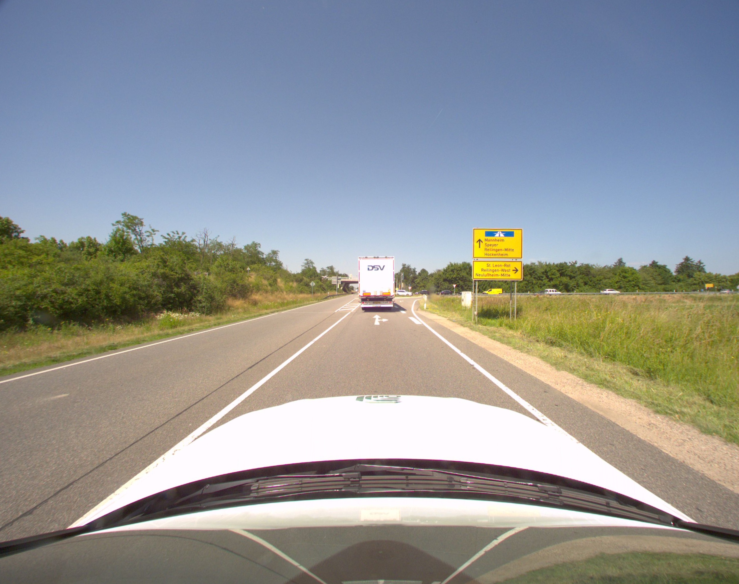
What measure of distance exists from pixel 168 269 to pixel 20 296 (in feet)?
26.7

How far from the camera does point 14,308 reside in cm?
969

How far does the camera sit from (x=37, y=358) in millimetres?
6579

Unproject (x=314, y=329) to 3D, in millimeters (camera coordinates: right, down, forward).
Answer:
(-2472, 1564, 11303)

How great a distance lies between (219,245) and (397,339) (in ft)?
174

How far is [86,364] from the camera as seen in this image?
603 centimetres

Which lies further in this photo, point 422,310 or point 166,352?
point 422,310

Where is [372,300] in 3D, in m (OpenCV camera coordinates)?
(-0.16, 0.76, 21.47)

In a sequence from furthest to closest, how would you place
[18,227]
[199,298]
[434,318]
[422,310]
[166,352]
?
1. [18,227]
2. [422,310]
3. [199,298]
4. [434,318]
5. [166,352]

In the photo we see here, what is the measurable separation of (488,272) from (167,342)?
1271 centimetres

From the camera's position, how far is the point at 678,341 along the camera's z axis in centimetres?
583

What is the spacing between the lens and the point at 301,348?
7.35 metres

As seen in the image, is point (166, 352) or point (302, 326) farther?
point (302, 326)

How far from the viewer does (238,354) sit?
22.7 ft

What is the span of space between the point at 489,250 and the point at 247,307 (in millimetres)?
18482

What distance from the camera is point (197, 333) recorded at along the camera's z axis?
10624 millimetres

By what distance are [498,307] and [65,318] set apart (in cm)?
1995

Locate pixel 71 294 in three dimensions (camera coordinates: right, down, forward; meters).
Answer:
(-11.72, 0.16, 10.68)

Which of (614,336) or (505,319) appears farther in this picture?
(505,319)

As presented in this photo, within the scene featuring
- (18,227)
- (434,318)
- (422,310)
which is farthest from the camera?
(18,227)

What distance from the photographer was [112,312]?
538 inches

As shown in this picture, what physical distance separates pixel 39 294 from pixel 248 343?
919 centimetres

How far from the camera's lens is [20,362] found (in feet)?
21.3
